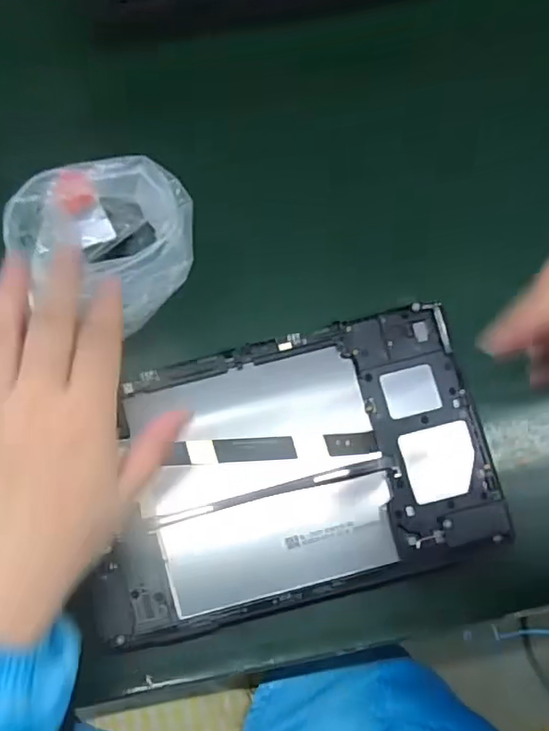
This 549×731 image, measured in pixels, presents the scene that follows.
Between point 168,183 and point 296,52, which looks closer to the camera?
point 168,183

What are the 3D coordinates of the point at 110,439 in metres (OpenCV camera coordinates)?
(-0.070, 0.033, 0.230)

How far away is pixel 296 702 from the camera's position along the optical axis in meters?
0.393

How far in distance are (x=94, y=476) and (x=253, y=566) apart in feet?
0.404

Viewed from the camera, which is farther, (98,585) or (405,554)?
(405,554)

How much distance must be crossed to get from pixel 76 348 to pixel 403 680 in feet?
1.327

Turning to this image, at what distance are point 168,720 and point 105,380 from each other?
1.003ft

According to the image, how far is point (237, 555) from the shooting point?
0.990 ft

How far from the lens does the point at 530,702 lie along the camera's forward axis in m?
0.917

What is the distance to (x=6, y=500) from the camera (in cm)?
19.9

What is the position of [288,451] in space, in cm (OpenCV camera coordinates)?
(0.7, 5.4, 32.8)

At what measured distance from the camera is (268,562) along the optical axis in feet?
0.989

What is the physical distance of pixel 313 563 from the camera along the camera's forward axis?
30.3cm

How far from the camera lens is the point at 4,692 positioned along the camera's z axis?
0.586 ft

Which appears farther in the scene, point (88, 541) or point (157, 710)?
point (157, 710)

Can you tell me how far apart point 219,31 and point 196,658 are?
0.408 m

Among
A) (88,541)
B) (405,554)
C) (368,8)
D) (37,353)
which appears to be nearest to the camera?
(88,541)

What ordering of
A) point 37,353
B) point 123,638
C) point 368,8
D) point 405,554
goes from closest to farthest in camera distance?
point 37,353 < point 123,638 < point 405,554 < point 368,8

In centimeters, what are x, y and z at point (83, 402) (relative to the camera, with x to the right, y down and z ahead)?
(-8.0, 1.8, 22.9)

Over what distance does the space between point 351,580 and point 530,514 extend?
0.129 metres

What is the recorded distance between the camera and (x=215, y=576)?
29.5cm

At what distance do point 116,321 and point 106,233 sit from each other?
141 millimetres

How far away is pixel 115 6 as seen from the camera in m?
0.448
